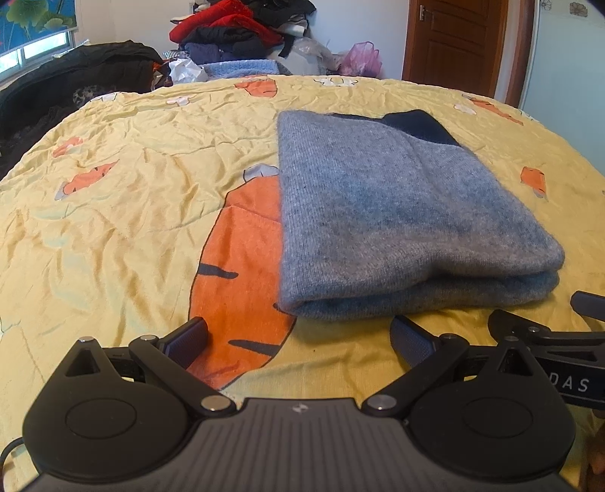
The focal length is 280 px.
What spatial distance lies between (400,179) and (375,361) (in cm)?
12.0

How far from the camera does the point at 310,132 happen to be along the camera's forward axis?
0.692ft

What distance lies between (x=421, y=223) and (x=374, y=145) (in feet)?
0.251

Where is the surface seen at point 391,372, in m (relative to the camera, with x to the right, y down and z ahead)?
(0.047, 0.062, 0.130)

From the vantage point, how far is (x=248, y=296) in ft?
0.545

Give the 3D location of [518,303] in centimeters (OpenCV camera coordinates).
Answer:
(15.0, 3.6, 14.8)

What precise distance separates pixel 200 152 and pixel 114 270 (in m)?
0.179

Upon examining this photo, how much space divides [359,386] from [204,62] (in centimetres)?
171.8

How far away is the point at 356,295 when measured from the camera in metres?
0.137

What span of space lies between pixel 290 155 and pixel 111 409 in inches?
7.23

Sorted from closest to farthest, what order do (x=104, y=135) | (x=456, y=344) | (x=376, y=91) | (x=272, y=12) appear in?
(x=456, y=344)
(x=104, y=135)
(x=376, y=91)
(x=272, y=12)

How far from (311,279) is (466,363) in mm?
78

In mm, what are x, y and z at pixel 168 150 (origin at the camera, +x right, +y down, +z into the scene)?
(-163, -126, 309)

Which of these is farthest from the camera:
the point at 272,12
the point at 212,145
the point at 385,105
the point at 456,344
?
the point at 272,12

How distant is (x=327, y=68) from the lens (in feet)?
5.460

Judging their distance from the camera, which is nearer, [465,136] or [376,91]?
[465,136]

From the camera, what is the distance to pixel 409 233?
0.171 meters

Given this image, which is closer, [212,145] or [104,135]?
[212,145]

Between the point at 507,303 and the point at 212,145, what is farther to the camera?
the point at 212,145

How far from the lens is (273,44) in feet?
4.845

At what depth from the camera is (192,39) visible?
1.283 meters

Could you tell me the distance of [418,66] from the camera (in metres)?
1.823

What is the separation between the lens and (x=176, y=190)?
0.244 meters
